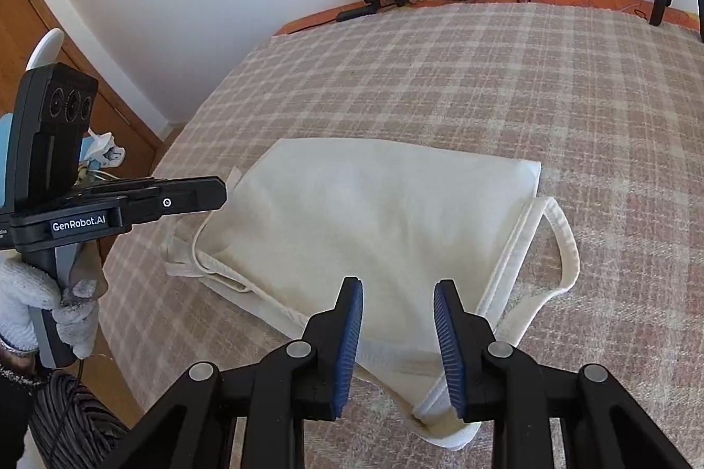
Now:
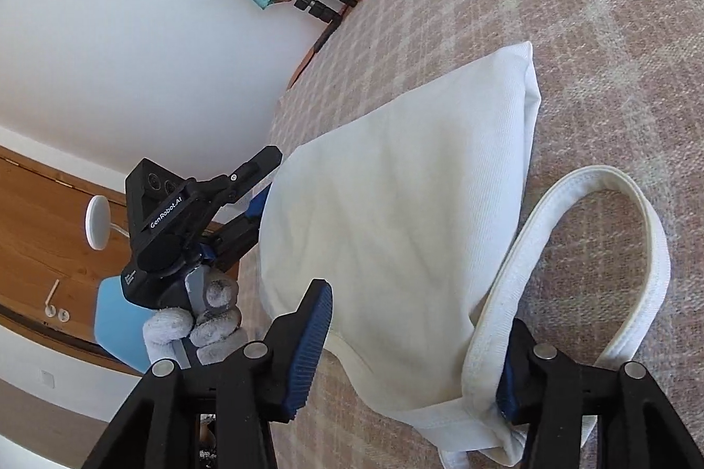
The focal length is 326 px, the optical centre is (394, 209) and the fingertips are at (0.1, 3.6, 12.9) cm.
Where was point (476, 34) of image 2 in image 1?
[524, 136]
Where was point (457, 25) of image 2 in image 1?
[509, 114]
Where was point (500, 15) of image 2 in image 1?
[550, 135]
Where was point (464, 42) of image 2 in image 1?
[511, 134]
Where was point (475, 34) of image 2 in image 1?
[523, 135]
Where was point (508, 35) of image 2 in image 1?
[549, 157]
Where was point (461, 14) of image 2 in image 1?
[517, 107]
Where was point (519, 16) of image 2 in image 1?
[564, 148]
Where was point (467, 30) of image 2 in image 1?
[517, 126]
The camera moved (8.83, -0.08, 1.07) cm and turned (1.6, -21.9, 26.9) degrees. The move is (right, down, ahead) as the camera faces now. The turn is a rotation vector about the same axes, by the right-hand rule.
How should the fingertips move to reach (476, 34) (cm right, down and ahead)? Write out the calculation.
Match in image 1: (524, 136)
Lens distortion: large, but it has little effect on this depth
Without the rotation = (524, 136) rotated by (-1.6, 21.9, -26.9) degrees = (633, 33)
Shift in x = 633 - 476 = 157 px
Pixels from centre = 633 - 394 = 239 px
Depth = (focal length × move right - pixels from centre × move ahead) / shift = (326 × 8.83 - 239 × 1.07) / 157 = (2878.58 - 255.73) / 157 = 2622.85 / 157 = 16.7 cm
Right of the camera ≈ 4.8 cm
Down from the camera ≈ -10.3 cm
Offset = (right, down, depth) - fingertips = (4.8, -10.3, 16.7) - (0.1, 3.6, 12.9) = (4.7, -13.9, 3.8) cm
Is that point where the fingertips would close? no
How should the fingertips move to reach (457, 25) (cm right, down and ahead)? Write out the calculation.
Match in image 1: (509, 114)
Lens distortion: large, but it has little effect on this depth
Without the rotation = (509, 114) rotated by (-1.6, 21.9, -26.9) degrees = (600, 23)
Shift in x = 600 - 457 = 143 px
Pixels from centre = 600 - 394 = 206 px
Depth = (focal length × move right - pixels from centre × move ahead) / shift = (326 × 8.83 - 206 × 1.07) / 143 = (2878.58 - 220.42) / 143 = 2658.16 / 143 = 18.6 cm
Right of the camera ≈ 4.1 cm
Down from the camera ≈ -12.0 cm
Offset = (right, down, depth) - fingertips = (4.1, -12.0, 18.6) - (0.1, 3.6, 12.9) = (4.0, -15.6, 5.7) cm
Is that point where the fingertips would close? no
